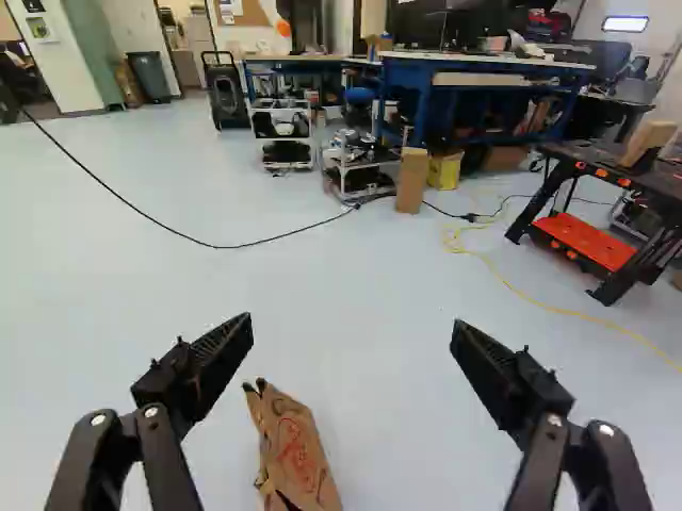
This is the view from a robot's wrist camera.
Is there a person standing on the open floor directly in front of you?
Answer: No, nobody is standing there.
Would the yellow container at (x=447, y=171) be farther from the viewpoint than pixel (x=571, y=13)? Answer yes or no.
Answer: no
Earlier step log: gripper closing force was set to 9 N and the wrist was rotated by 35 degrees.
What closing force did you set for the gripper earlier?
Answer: I set the gripper closing force to 9 N.
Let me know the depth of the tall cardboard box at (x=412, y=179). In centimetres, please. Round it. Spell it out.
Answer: one hundred eighty centimetres
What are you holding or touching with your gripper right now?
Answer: Nothing; the gripper is open and empty.
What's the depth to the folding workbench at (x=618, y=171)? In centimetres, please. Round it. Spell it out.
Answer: eighty-eight centimetres
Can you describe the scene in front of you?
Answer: I'm looking across a pale, open workshop floor with cluttered blue-framed benches, small carts and a black and orange workbench in the background. A black cable and a yellow cord run across the floor. A crumpled brown paper bag with red printing is near the bottom of my view, by my gripper fingers.
